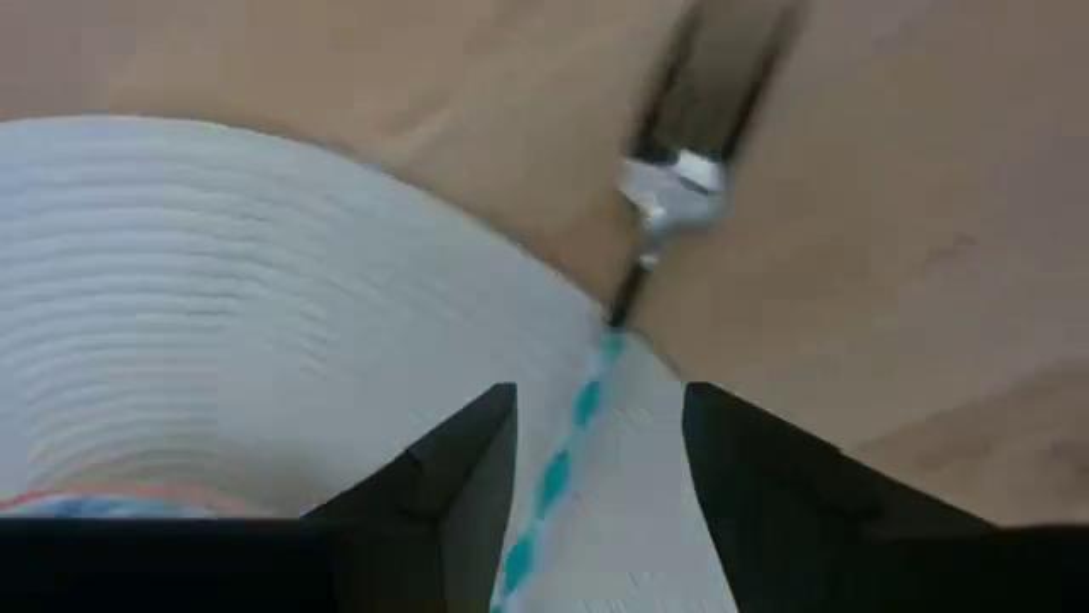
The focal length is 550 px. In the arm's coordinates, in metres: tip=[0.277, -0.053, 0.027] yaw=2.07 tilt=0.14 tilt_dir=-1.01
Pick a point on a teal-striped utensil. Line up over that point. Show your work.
Teal-striped utensil: pixel (579, 424)
Going straight down, the gripper lands at: (607, 341)
Offset right in the image: about -0.006 m
Offset up in the image: about -0.024 m
Image right, in the arm's axes = (cos(yaw), sin(yaw)) = (cos(2.07), sin(2.07)) = (-0.479, 0.878)
Image up, in the arm's axes = (-sin(yaw), cos(yaw)) = (-0.878, -0.479)
Move = offset right * image right + offset up * image up = -0.006 * (-0.479, 0.878) + (-0.024) * (-0.878, -0.479) = (0.024, 0.006) m
Target = tip + move = (0.277, -0.053) + (0.024, 0.006) = (0.301, -0.047) m
Distance to move = sqrt(0.024^2 + 0.006^2) = 0.025 m
Lined up before the move (within 0.02 m)? 0.025 >= 0.02, so no
